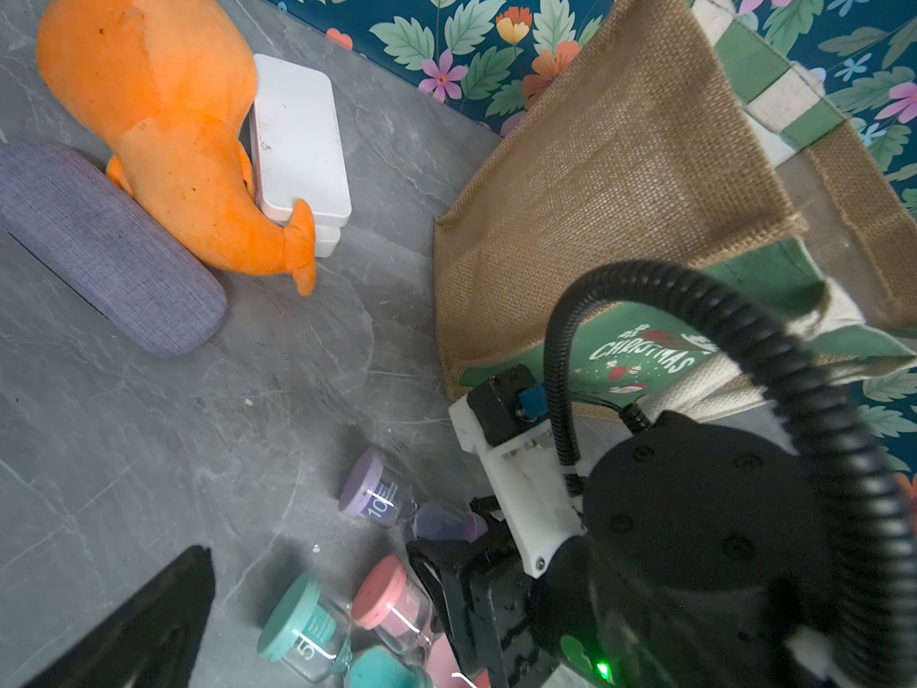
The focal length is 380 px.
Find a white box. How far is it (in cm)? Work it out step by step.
Location: (294, 118)
Edges: (252, 159), (341, 151)
Apparent span = sqrt((341 - 252)^2 + (159 - 151)^2) = 89 px
Real span: about 6.9 cm
Depth = focal length * real span / apparent span = 380 * 6.9 / 89 = 29.5 cm
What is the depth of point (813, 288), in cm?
16.4
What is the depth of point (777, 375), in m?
0.07
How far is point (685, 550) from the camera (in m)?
0.10
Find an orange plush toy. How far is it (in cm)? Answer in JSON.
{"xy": [148, 70], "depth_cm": 22.8}
